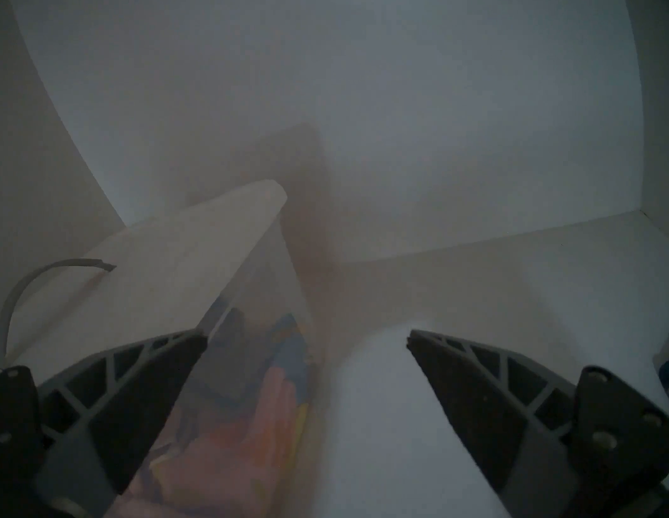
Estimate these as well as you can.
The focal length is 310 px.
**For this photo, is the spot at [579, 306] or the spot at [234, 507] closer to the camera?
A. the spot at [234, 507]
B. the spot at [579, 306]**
A. the spot at [234, 507]

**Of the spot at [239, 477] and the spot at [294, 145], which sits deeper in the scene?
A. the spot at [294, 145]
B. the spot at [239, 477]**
A. the spot at [294, 145]

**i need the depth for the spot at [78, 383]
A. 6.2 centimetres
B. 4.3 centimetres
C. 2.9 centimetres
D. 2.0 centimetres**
A. 6.2 centimetres

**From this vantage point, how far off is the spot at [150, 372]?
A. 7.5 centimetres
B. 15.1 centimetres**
A. 7.5 centimetres

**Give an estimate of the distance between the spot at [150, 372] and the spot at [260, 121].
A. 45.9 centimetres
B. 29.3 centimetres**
A. 45.9 centimetres

